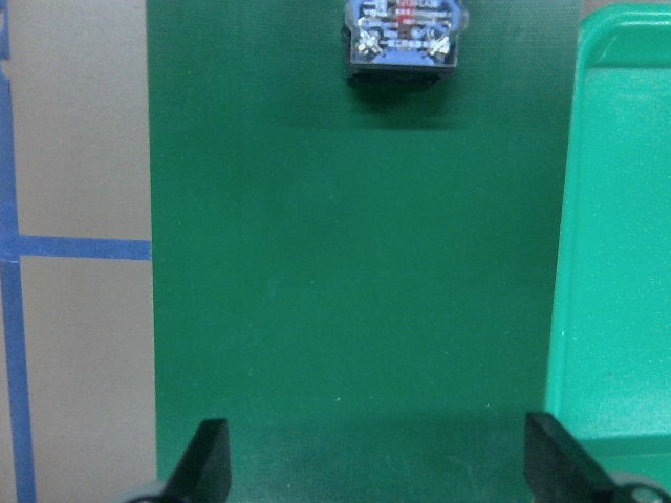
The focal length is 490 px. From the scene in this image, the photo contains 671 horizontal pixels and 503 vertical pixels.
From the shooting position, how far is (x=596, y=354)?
0.262 metres

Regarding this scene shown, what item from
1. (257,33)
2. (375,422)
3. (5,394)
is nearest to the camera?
(257,33)

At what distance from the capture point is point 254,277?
0.181 m

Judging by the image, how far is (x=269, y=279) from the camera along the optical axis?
18.1 centimetres

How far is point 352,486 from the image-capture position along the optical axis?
0.195m

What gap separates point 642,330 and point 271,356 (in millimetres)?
204

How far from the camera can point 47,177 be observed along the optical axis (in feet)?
0.775

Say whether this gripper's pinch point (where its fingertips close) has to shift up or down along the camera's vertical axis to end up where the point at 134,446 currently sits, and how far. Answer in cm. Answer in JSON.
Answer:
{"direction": "down", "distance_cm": 4.7}

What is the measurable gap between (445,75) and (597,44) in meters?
0.100

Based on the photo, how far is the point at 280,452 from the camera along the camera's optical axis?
0.627 ft

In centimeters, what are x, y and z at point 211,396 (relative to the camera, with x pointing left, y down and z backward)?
(4.8, 5.5, -18.6)

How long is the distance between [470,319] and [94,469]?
8.50 inches

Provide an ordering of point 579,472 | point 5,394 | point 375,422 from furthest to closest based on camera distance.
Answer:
point 5,394, point 375,422, point 579,472

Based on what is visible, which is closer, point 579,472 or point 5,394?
point 579,472

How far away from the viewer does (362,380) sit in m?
0.188

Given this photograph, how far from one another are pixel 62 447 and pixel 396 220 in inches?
8.60

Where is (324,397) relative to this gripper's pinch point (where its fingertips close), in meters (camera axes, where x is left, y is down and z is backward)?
(0.017, -0.001, -0.029)

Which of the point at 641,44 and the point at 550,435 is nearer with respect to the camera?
the point at 550,435

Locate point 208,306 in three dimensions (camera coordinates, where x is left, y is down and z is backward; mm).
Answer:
(48, 20, -181)

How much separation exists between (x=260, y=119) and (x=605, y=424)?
246 mm

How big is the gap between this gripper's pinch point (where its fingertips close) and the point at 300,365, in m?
0.040

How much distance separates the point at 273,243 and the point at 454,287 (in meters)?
0.070

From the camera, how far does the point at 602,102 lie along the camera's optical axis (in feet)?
0.794

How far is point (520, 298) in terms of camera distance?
184mm

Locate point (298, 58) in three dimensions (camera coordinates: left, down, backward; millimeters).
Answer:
(14, -68, -171)

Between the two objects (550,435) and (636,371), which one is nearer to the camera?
(550,435)

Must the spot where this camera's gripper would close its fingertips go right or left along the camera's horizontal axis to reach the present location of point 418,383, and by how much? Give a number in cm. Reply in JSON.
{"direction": "right", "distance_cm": 2.0}
